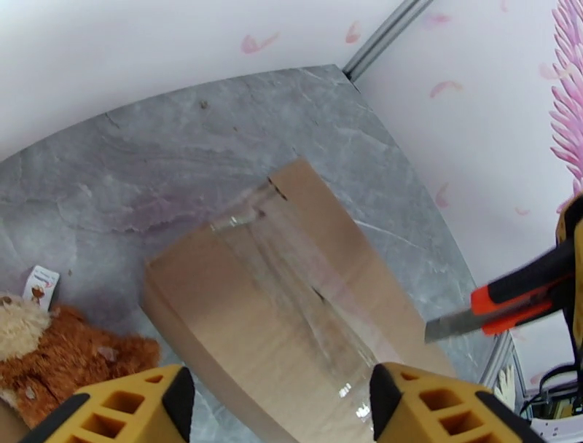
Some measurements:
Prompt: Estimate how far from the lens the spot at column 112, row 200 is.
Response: 12 inches

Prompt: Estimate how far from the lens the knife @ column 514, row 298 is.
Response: 4 inches

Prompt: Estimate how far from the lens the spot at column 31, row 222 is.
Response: 9 inches

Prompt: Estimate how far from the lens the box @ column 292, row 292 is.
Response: 7 inches

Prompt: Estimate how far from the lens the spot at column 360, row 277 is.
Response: 8 inches

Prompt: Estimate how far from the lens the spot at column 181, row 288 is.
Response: 6 inches

